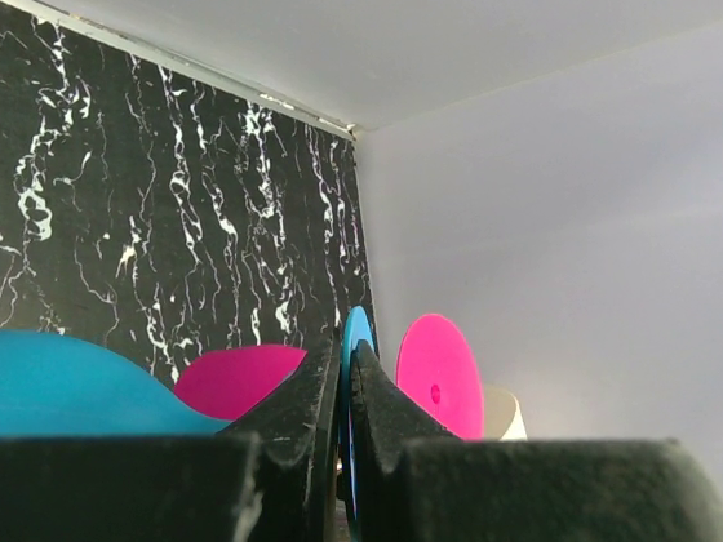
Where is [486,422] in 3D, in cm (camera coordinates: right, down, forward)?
(15.7, 19.2, 63.8)

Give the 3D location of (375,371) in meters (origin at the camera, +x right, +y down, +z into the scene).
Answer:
(0.003, 0.022, 0.112)

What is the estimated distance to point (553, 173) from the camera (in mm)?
765

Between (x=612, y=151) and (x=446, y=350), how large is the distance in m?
0.613

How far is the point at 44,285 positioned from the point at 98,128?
0.530ft

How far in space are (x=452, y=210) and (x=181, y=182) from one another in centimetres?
46.1

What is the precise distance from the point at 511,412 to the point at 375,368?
584mm

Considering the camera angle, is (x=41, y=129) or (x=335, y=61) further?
(x=335, y=61)

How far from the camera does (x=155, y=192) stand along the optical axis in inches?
20.34

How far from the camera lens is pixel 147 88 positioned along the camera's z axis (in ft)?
1.734

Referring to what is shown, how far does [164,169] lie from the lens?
1.744 feet

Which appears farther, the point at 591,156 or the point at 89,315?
the point at 591,156

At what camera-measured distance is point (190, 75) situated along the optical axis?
0.585 meters

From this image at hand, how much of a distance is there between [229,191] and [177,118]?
10.1 centimetres

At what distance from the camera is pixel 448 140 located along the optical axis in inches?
33.76

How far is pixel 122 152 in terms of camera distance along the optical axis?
489 millimetres

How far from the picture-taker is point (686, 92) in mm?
676

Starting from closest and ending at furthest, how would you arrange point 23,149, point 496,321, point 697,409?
point 23,149 → point 697,409 → point 496,321

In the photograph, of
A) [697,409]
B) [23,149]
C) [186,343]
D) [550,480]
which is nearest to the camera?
[550,480]

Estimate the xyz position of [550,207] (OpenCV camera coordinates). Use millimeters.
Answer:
(284, -96, 765)

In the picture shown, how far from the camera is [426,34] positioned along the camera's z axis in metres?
0.640

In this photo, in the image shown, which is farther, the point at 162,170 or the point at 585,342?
the point at 585,342

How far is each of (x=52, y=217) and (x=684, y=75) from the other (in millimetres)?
770
